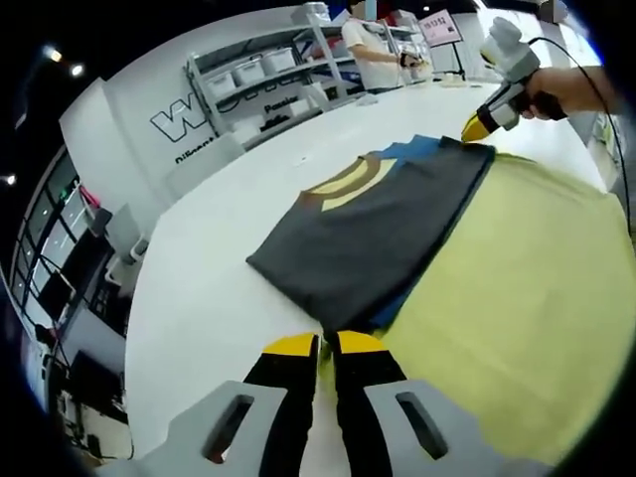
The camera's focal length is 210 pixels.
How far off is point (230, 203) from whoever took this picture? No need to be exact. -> approx. 0.41 m
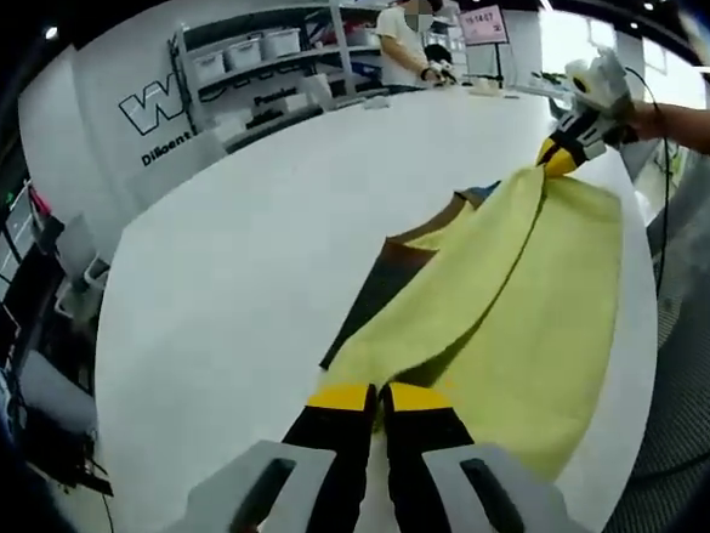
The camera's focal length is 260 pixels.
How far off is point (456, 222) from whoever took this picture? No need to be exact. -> approx. 0.24 m
